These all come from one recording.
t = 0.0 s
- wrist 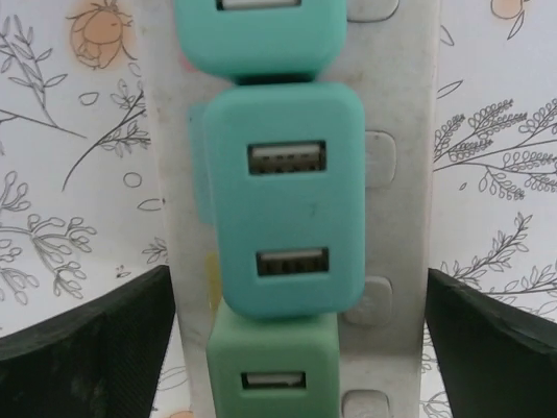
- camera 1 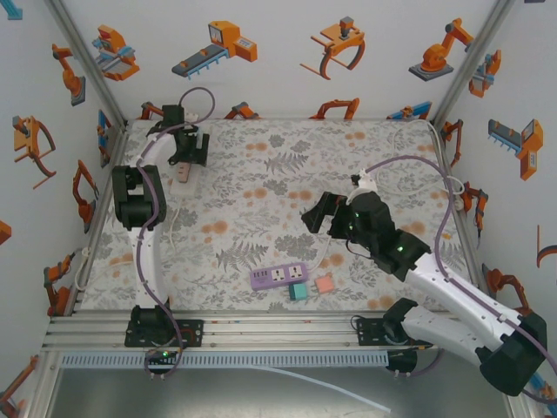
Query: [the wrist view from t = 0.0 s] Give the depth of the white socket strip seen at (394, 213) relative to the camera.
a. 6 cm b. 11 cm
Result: b. 11 cm
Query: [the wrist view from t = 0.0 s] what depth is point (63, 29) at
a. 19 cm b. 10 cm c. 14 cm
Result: c. 14 cm
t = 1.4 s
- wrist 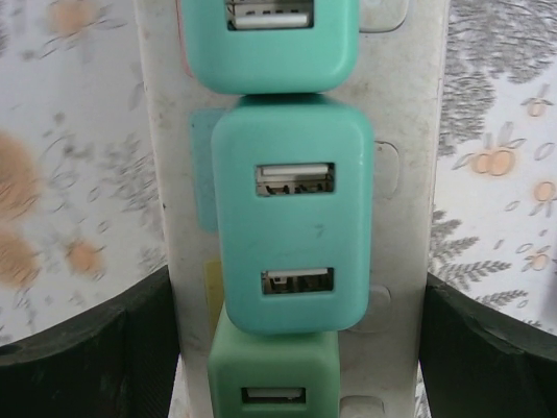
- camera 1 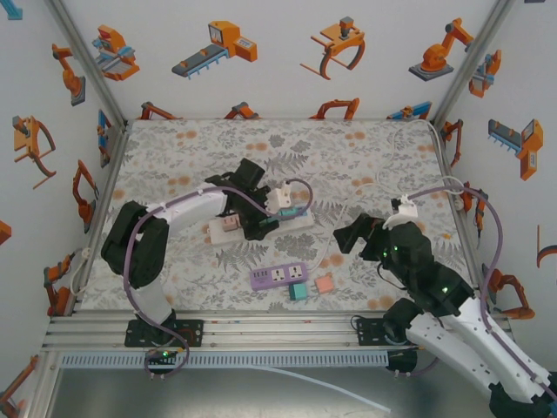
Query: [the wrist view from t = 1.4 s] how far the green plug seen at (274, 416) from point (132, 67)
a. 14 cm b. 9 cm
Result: a. 14 cm
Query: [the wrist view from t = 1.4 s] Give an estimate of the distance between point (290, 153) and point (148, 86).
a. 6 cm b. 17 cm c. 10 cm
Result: a. 6 cm
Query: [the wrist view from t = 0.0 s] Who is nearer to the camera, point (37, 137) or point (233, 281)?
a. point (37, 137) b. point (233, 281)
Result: b. point (233, 281)
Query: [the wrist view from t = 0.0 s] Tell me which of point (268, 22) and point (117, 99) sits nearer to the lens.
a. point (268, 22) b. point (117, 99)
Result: a. point (268, 22)
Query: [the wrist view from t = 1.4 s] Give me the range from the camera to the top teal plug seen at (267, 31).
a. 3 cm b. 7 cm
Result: b. 7 cm
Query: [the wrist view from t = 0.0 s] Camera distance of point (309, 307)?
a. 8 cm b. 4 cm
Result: a. 8 cm
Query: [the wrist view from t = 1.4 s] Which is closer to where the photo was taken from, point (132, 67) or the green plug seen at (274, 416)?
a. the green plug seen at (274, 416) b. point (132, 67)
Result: a. the green plug seen at (274, 416)
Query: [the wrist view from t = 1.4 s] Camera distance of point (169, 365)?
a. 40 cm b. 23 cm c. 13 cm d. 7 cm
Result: c. 13 cm
